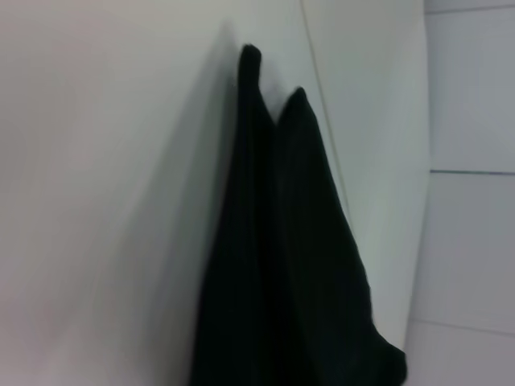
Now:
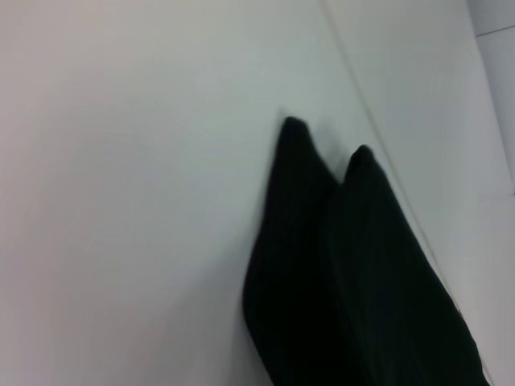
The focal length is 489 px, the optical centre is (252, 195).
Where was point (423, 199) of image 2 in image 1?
[350, 155]
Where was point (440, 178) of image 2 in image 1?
[368, 139]
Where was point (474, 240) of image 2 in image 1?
[388, 204]
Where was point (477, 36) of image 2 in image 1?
[426, 13]
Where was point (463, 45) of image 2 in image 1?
[412, 17]
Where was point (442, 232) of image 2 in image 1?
[361, 191]
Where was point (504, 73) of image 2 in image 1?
[443, 54]
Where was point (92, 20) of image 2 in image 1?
out of view
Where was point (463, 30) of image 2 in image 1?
[413, 3]
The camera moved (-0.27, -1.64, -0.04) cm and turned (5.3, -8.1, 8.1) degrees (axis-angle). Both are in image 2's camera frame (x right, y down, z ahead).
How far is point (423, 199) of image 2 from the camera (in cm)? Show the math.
In image 1: (350, 155)
Lens distortion: small
Without the rotation = (350, 155) rotated by (-5.3, 8.1, -8.1) degrees = (420, 181)
Shift in y = 181 - 199 = -18 px
Pixels from centre = 181 - 195 = -14 px
Depth = (focal length × move down - pixels from centre × move ahead) / shift = (489 × (-1.64) - (-14) × (-0.04)) / (-18) = (-801.96 - 0.56) / (-18) = -802.52 / (-18) = 44.6 cm
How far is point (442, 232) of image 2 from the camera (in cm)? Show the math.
In image 1: (361, 191)
Lens distortion: small
Without the rotation = (361, 191) rotated by (-5.3, 8.1, -8.1) degrees = (438, 216)
Shift in y = 216 - 232 = -16 px
Pixels from centre = 216 - 195 = 21 px
Depth = (focal length × move down - pixels from centre × move ahead) / shift = (489 × (-1.64) - 21 × (-0.04)) / (-16) = (-801.96 - (-0.84)) / (-16) = -801.12 / (-16) = 50.1 cm
